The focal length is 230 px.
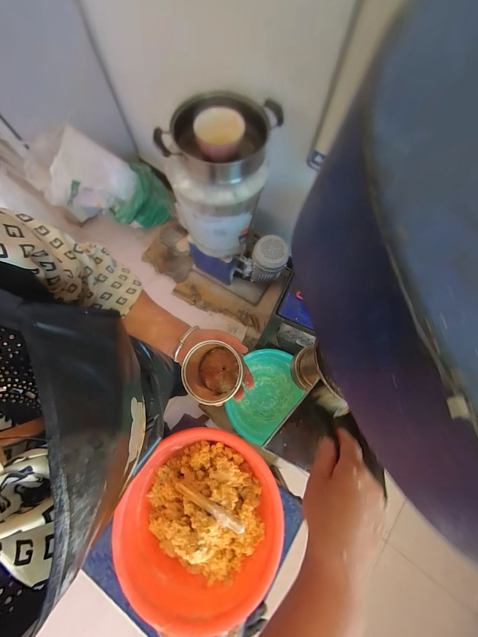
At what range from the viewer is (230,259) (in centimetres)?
116.9

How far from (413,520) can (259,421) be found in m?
1.226

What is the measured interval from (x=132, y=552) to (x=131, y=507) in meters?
0.111

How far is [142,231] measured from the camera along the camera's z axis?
1.606 meters

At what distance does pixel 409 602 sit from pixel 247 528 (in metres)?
1.582

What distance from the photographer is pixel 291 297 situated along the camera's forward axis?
0.719 m

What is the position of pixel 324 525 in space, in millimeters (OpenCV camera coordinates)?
(79, 191, 212)

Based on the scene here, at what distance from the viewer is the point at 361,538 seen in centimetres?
20.2

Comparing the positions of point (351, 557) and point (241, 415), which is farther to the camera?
point (241, 415)

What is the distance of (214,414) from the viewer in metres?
1.178

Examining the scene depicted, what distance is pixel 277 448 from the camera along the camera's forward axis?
1.025ft

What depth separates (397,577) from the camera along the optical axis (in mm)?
1404

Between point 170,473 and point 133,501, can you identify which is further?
point 170,473

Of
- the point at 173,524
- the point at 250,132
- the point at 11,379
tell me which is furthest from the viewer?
the point at 250,132

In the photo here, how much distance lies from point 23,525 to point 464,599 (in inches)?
82.69

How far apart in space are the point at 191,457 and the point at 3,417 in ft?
2.322

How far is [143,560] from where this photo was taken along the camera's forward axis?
0.630 meters

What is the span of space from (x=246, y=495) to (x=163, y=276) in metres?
1.292

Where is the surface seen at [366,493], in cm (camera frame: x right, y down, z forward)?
(12.1, 16.6, 21.8)

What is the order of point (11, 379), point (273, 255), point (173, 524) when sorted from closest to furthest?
point (11, 379) < point (173, 524) < point (273, 255)

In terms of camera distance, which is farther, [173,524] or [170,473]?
[170,473]

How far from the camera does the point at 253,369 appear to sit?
4.332ft

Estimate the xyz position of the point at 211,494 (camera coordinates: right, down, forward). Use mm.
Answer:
(-78, 492, 642)
